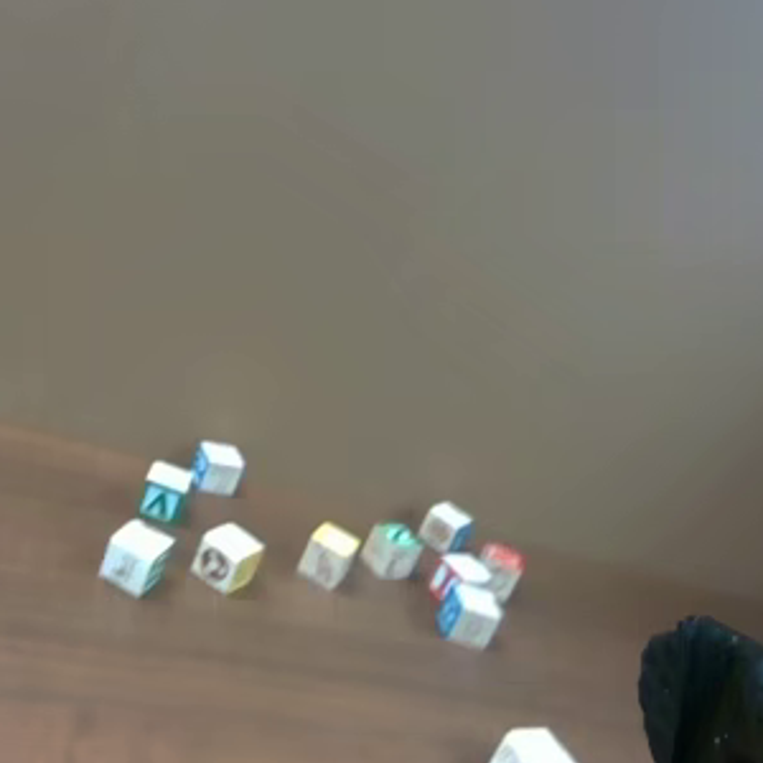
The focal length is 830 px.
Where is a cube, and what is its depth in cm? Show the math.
Location: (230, 548)
Edges: (201, 538), (252, 576)
Apparent size = √((252 - 201)² + (576 - 538)²) = 64 px
Real size ≈ 4.2 cm
Distance from the camera = focal length · real size / apparent size = 830 · 4.2 / 64 = 54.5 cm
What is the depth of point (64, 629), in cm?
44.4
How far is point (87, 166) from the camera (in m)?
0.570
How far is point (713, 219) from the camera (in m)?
0.675
